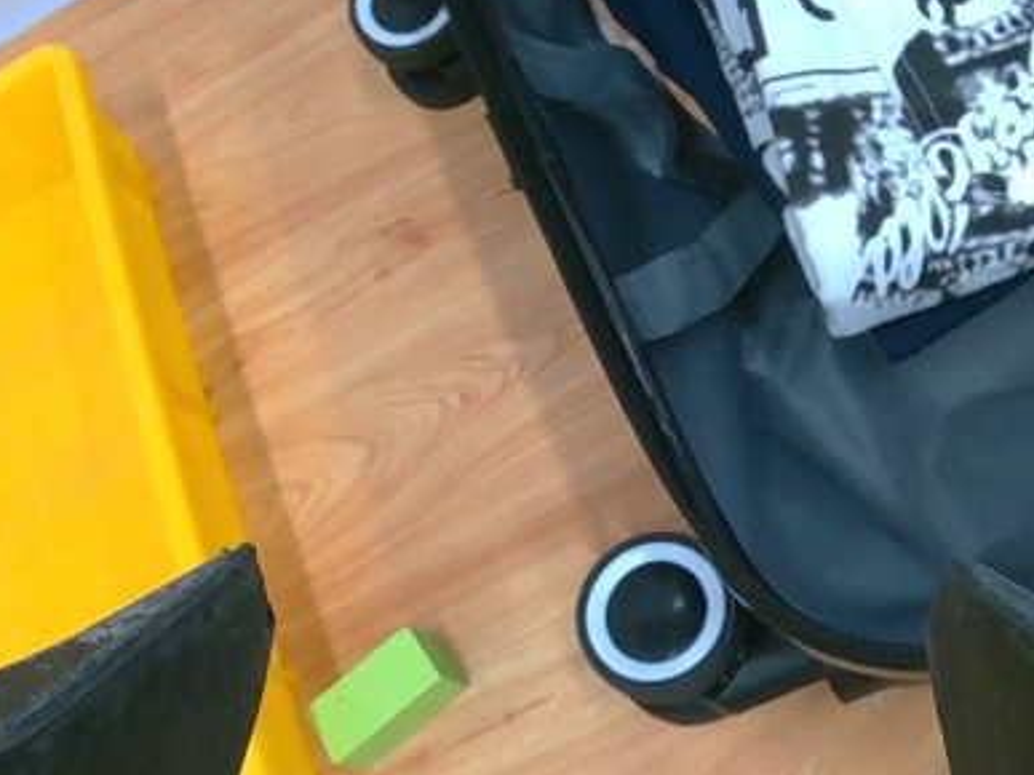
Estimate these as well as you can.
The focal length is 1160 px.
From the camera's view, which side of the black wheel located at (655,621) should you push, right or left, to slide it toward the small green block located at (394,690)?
right

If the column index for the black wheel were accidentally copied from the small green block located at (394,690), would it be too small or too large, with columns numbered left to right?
too small

